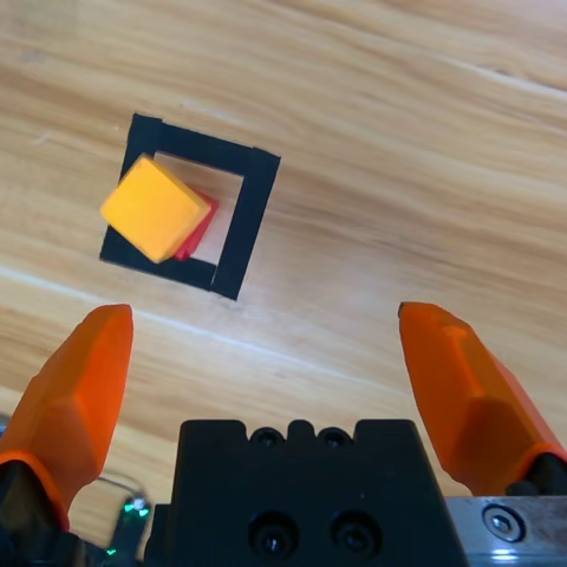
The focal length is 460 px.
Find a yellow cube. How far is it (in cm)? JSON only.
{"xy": [151, 209], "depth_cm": 23.9}
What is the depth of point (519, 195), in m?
0.300
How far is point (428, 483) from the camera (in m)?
0.072
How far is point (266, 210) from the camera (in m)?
0.314
